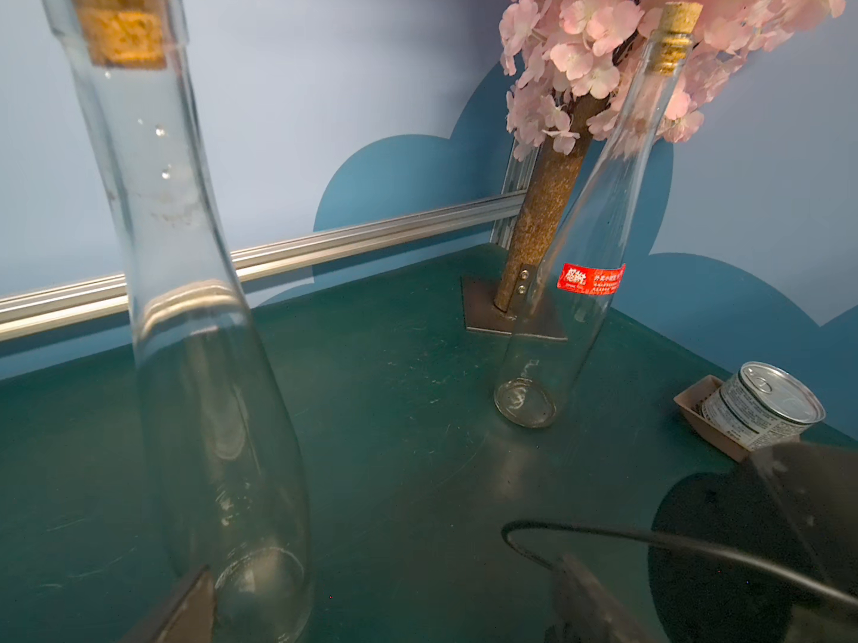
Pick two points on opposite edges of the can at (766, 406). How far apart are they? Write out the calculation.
True span ≈ 9.5 cm
Edges: (731, 438), (797, 379)
Span in the image = √((797 - 731)² + (438 - 379)²) = 89 px
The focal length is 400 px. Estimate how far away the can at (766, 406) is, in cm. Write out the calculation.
Depth = focal length × true span / span in the image = 400 × 9.5 / 89 = 42.7 cm
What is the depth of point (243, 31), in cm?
41.2
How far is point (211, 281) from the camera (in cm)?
12.6
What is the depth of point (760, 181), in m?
0.51
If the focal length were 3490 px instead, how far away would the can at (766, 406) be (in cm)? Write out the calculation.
Depth = focal length × true span / span in the image = 3490 × 9.5 / 89 = 372.5 cm
